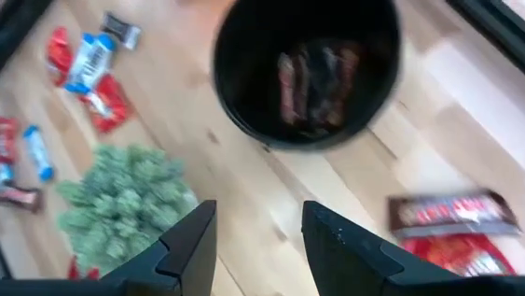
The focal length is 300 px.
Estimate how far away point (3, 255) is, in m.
0.536
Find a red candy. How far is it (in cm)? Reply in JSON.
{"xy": [104, 101], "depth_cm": 43.5}
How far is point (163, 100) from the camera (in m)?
0.415
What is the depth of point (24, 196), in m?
0.489
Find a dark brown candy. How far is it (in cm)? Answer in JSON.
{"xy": [474, 213], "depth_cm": 26.2}
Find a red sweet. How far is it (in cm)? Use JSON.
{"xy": [3, 148], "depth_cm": 52.3}
